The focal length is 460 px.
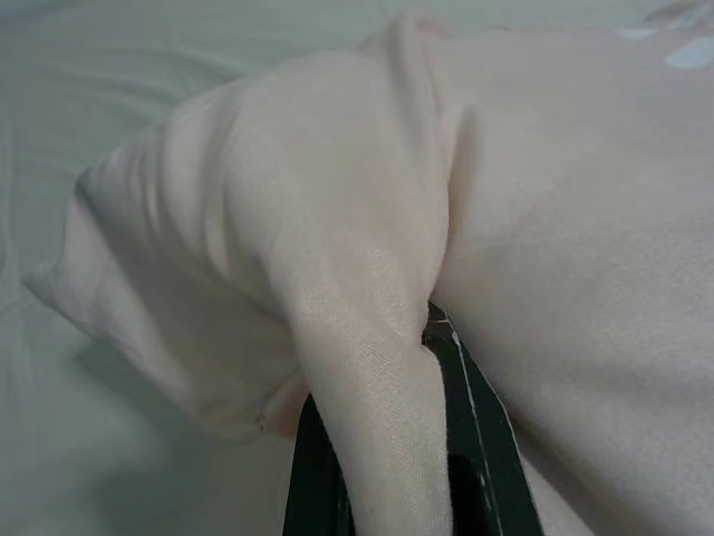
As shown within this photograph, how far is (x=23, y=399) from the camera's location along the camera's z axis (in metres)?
0.336

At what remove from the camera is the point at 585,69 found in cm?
13.6

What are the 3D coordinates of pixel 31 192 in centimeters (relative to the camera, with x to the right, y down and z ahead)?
(-32.4, -7.3, 44.4)

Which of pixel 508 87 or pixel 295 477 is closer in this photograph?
pixel 295 477

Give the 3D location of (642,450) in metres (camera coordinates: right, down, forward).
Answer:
(0.042, 0.028, 0.067)

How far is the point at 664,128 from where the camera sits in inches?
4.50

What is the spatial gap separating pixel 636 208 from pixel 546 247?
0.021 metres

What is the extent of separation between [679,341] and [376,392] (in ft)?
0.166

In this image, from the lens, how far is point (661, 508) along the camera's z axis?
64mm

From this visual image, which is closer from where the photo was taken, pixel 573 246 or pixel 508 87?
pixel 573 246

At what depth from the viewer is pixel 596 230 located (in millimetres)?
90

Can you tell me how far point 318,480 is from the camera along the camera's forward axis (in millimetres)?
62

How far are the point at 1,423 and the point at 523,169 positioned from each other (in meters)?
0.397

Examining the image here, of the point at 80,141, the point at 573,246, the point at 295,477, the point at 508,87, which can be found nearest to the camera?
the point at 295,477

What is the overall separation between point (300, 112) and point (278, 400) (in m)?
0.069

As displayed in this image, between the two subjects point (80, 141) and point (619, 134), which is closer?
point (619, 134)

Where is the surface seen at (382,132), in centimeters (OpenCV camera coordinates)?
(0.5, -3.2, 10.6)

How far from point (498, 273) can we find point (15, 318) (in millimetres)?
419

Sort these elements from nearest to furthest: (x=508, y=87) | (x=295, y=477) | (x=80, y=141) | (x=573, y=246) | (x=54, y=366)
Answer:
(x=295, y=477) → (x=573, y=246) → (x=508, y=87) → (x=54, y=366) → (x=80, y=141)

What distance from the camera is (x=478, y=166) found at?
4.19 inches

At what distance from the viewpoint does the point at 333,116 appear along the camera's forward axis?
10.9 centimetres

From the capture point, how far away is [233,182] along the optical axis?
94mm
